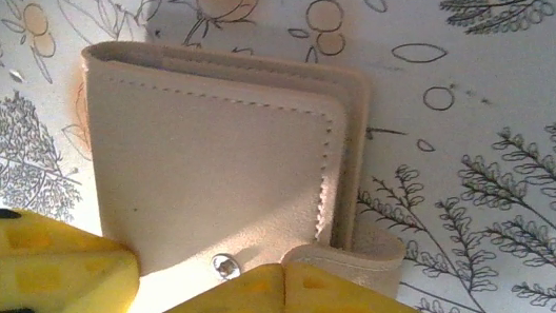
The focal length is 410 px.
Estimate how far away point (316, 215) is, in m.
0.09
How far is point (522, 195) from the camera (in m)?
0.09
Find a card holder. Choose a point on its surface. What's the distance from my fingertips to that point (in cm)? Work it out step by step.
Where the fingertips would meet: pixel (284, 286), depth ≈ 9.3 cm
Card holder: pixel (227, 155), depth ≈ 9.4 cm
Ahead = object depth - fingertip depth = 9.4 - 9.3 = 0.1 cm
Right of the fingertips ≈ -1.3 cm
Down from the fingertips ≈ -3.0 cm
Straight-line distance = √(ahead² + right² + down²) = √(0.1² + (-1.3)² + (-3.0)²) = 3.3 cm
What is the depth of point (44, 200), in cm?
16.1
